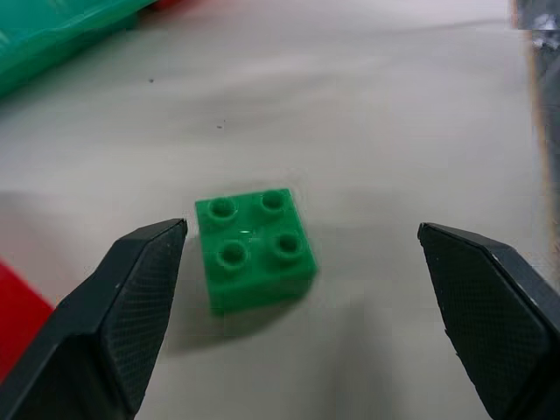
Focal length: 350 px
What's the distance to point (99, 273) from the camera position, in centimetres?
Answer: ~6.5 cm
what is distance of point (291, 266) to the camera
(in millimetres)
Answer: ~104 mm
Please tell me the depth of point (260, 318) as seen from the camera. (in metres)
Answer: ~0.111 m
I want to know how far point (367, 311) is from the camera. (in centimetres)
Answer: ~11.2 cm
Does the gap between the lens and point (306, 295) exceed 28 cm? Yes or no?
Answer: no
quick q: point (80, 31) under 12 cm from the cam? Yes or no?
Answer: no
